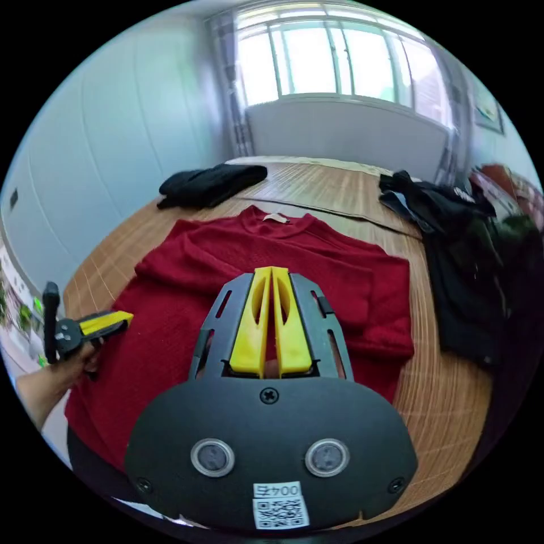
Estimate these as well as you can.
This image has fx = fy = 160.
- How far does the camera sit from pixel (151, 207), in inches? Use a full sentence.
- The camera is separated from pixel (151, 207) by 28.4 inches.
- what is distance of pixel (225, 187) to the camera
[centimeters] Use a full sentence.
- The camera is separated from pixel (225, 187) by 61.2 centimeters.
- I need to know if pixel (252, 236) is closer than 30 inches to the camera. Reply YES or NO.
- YES
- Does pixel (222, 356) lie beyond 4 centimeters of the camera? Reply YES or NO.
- YES
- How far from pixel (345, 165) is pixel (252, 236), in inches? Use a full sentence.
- Measured in 3D, the distance from pixel (252, 236) to pixel (345, 165) is 40.8 inches.
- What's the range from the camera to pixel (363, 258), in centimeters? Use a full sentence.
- Pixel (363, 258) has a depth from the camera of 30.1 centimeters.
